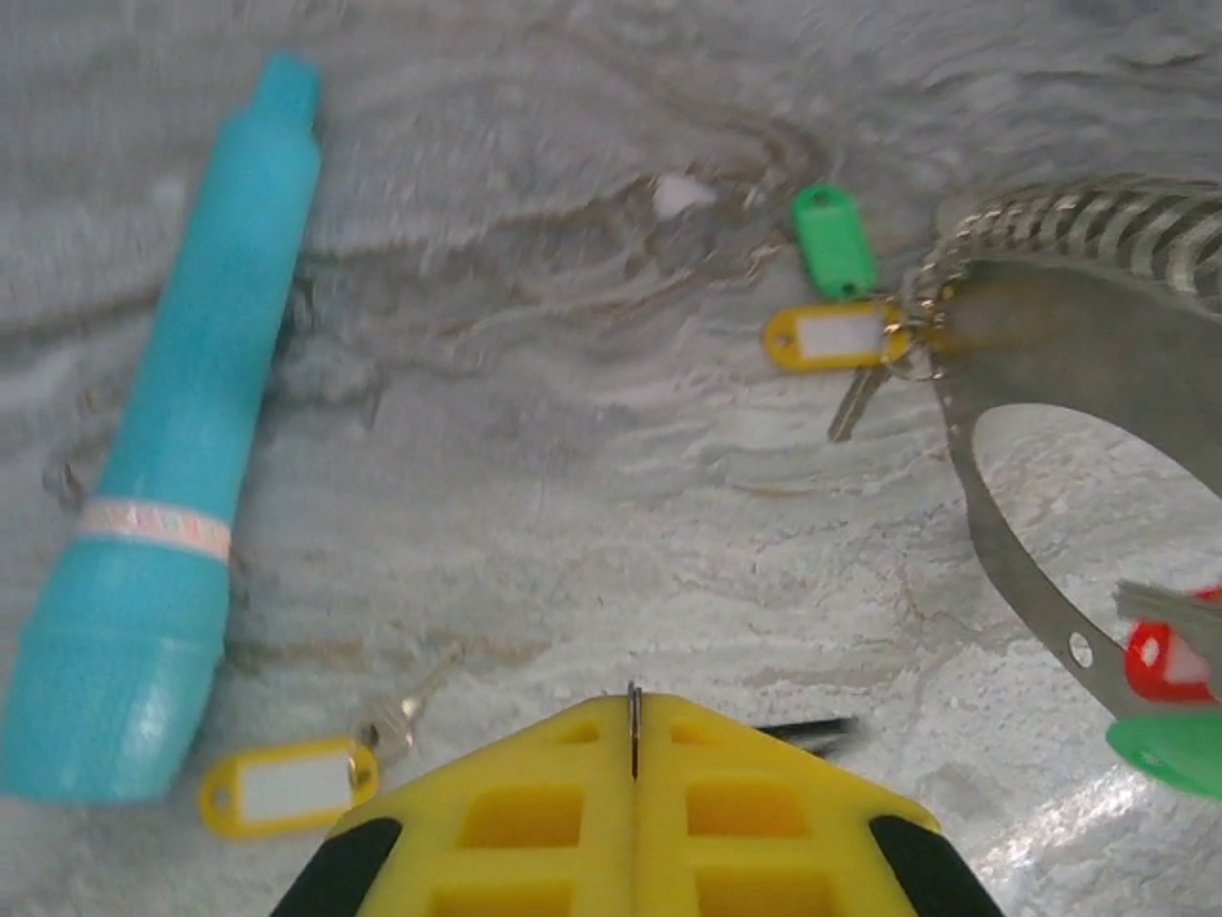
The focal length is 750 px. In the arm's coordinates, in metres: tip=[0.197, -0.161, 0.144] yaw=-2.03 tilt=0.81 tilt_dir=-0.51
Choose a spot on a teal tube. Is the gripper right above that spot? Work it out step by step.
Teal tube: at (182, 459)
Where the gripper would land: (612, 743)
Error right in the picture: about -0.115 m
Error up in the picture: about 0.070 m
Picture right, in the arm's axes = (cos(yaw), sin(yaw)) = (cos(-2.03), sin(-2.03)) = (-0.443, -0.896)
Picture up, in the arm's axes = (-sin(yaw), cos(yaw)) = (0.896, -0.443)
Move = error right * picture right + error up * picture up = -0.115 * (-0.443, -0.896) + 0.070 * (0.896, -0.443) = (0.114, 0.072) m
New position = tip + move = (0.197, -0.161) + (0.114, 0.072) = (0.311, -0.089) m
Length of the move = sqrt(0.114^2 + 0.072^2) = 0.135 m
Lined up (within 0.02 m)? 0.135 >= 0.02, so no
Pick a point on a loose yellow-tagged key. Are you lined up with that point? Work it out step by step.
Loose yellow-tagged key: at (306, 780)
Where the gripper would land: (612, 743)
Error right in the picture: about -0.083 m
Error up in the picture: about -0.010 m
Picture right, in the arm's axes = (cos(yaw), sin(yaw)) = (cos(-2.03), sin(-2.03)) = (-0.443, -0.896)
Picture up, in the arm's axes = (-sin(yaw), cos(yaw)) = (0.896, -0.443)
Move = error right * picture right + error up * picture up = -0.083 * (-0.443, -0.896) + (-0.010) * (0.896, -0.443) = (0.028, 0.079) m
New position = tip + move = (0.197, -0.161) + (0.028, 0.079) = (0.225, -0.082) m
Length of the move = sqrt(0.028^2 + 0.079^2) = 0.084 m
Lined up (within 0.02 m)? 0.084 >= 0.02, so no
